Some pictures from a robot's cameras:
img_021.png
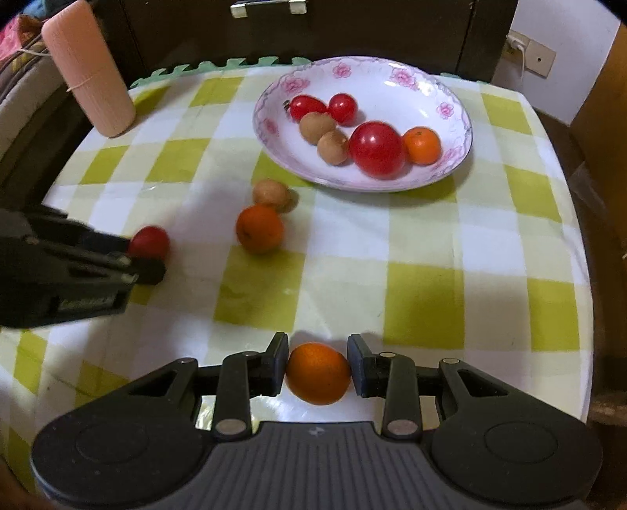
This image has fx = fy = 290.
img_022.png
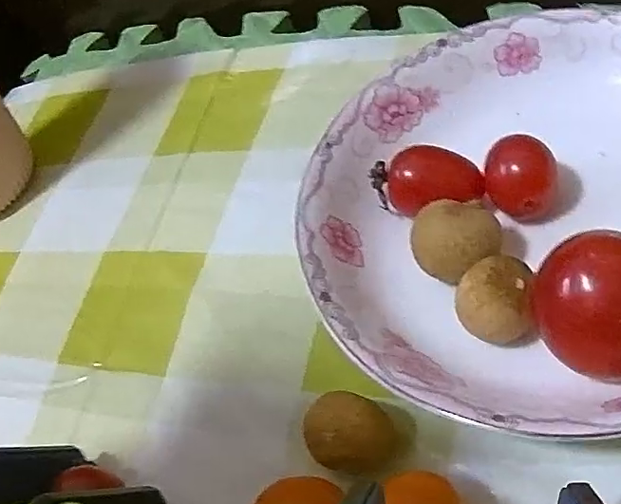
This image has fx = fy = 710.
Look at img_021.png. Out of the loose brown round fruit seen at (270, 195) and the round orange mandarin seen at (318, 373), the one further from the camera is the loose brown round fruit.
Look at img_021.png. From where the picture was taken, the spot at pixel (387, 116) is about 24.2 cm away.
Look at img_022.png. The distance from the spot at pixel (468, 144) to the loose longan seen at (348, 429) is 12.7 cm.
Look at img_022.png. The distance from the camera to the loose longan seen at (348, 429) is 20.5 cm.
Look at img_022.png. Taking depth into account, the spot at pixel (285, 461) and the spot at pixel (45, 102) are 29.7 cm apart.
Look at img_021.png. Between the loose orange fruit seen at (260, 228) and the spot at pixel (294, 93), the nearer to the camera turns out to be the loose orange fruit seen at (260, 228).
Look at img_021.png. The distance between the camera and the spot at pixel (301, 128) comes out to 22.0 cm.
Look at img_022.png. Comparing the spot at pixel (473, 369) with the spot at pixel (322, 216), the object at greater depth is the spot at pixel (322, 216).
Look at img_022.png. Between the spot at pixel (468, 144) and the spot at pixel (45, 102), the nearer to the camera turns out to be the spot at pixel (468, 144).
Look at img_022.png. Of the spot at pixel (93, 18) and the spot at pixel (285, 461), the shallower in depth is the spot at pixel (285, 461).
